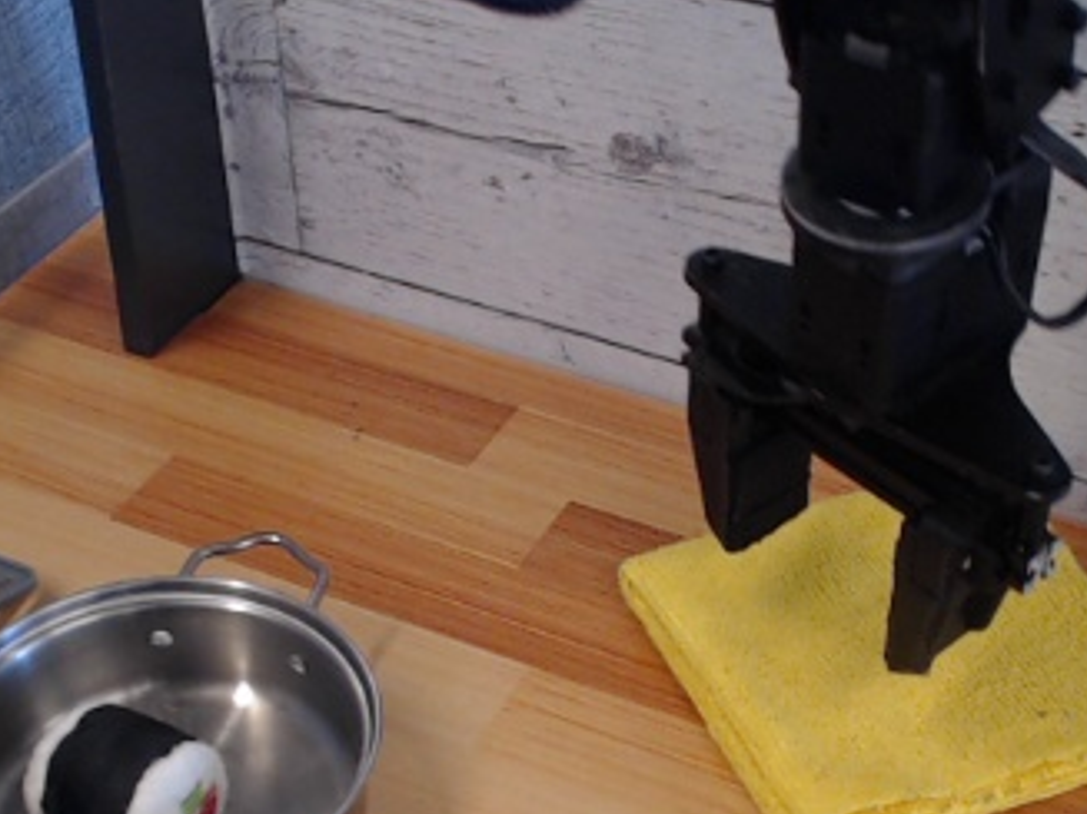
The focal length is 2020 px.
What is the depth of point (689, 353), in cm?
45.6
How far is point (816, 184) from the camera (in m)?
0.377
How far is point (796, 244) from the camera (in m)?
0.394
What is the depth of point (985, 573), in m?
0.417
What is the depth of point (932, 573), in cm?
41.5
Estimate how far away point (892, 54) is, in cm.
34.7
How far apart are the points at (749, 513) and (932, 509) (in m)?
0.066
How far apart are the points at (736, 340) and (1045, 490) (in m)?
0.083
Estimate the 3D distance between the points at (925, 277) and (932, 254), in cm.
1.2
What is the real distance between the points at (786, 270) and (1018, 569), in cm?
8.4
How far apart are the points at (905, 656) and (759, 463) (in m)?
0.056
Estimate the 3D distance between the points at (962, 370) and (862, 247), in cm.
5.2
